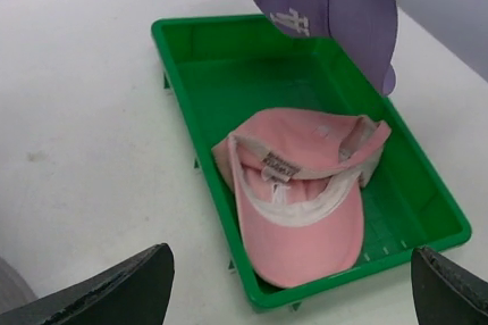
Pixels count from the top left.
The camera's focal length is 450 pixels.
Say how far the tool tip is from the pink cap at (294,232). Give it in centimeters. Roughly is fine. about 32 centimeters
